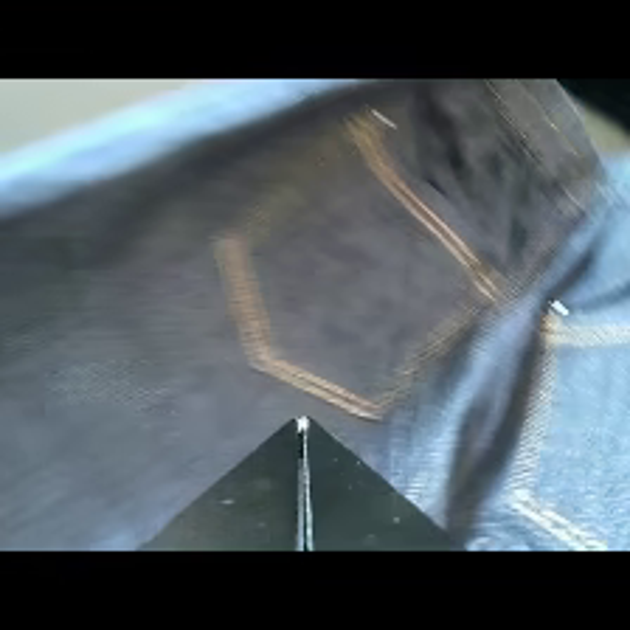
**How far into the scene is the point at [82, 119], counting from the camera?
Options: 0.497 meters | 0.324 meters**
0.324 meters

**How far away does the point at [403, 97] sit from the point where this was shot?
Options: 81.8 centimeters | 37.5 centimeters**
37.5 centimeters

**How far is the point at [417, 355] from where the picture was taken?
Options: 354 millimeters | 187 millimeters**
354 millimeters

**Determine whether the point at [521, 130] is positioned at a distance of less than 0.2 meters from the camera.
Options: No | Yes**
No

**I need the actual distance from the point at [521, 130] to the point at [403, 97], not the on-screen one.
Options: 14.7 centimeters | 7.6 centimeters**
7.6 centimeters

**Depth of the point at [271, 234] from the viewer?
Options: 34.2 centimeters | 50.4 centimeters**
34.2 centimeters

